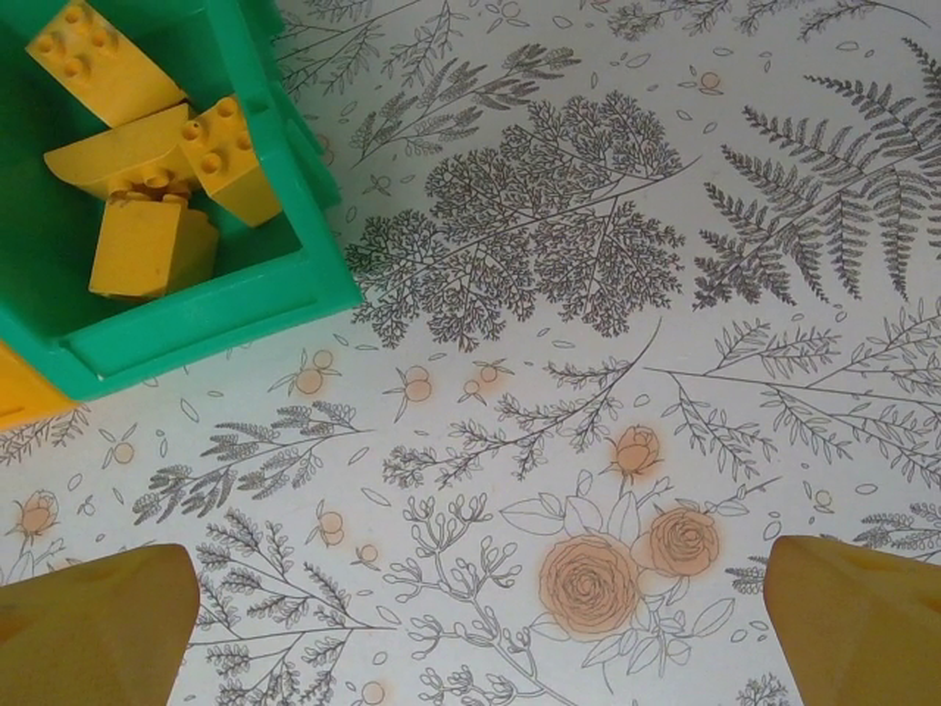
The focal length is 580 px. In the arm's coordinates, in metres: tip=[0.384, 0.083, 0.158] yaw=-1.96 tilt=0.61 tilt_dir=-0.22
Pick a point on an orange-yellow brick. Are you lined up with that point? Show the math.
Orange-yellow brick: pixel (155, 250)
Going straight down, the gripper lands at: (519, 496)
Offset right in the picture: about -0.137 m
Offset up in the picture: about 0.097 m
Picture right, in the arm's axes = (cos(yaw), sin(yaw)) = (cos(-1.96), sin(-1.96)) = (-0.379, -0.925)
Picture up, in the arm's axes = (-sin(yaw), cos(yaw)) = (0.925, -0.379)
Move = offset right * picture right + offset up * picture up = -0.137 * (-0.379, -0.925) + 0.097 * (0.925, -0.379) = (0.142, 0.090) m
Goal = tip + move = (0.384, 0.083) + (0.142, 0.090) = (0.526, 0.173) m
Distance to move = sqrt(0.142^2 + 0.090^2) = 0.168 m
Lined up (within 0.02 m)? 0.168 >= 0.02, so no
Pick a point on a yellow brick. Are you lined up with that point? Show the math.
Yellow brick: pixel (86, 55)
Going straight down, the gripper lands at: (519, 496)
Offset right in the picture: about -0.166 m
Offset up in the picture: about 0.178 m
Picture right, in the arm's axes = (cos(yaw), sin(yaw)) = (cos(-1.96), sin(-1.96)) = (-0.379, -0.925)
Picture up, in the arm's axes = (-sin(yaw), cos(yaw)) = (0.925, -0.379)
Move = offset right * picture right + offset up * picture up = -0.166 * (-0.379, -0.925) + 0.178 * (0.925, -0.379) = (0.228, 0.086) m
Goal = tip + move = (0.384, 0.083) + (0.228, 0.086) = (0.612, 0.169) m
Distance to move = sqrt(0.228^2 + 0.086^2) = 0.244 m
Lined up (within 0.02 m)? 0.244 >= 0.02, so no
